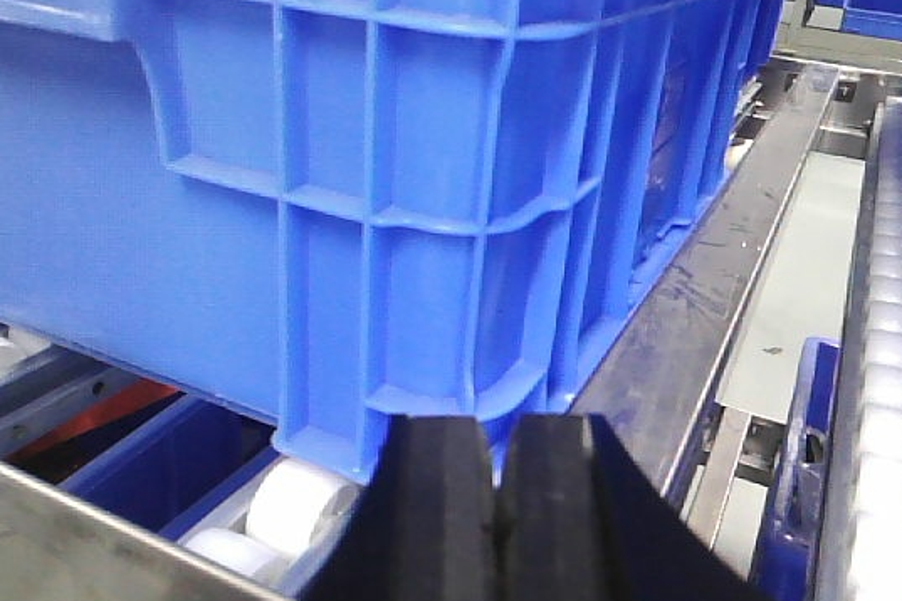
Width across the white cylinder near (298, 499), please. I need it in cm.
About 2.4 centimetres across.
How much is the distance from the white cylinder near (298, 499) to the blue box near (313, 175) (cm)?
I get 10.0 centimetres.
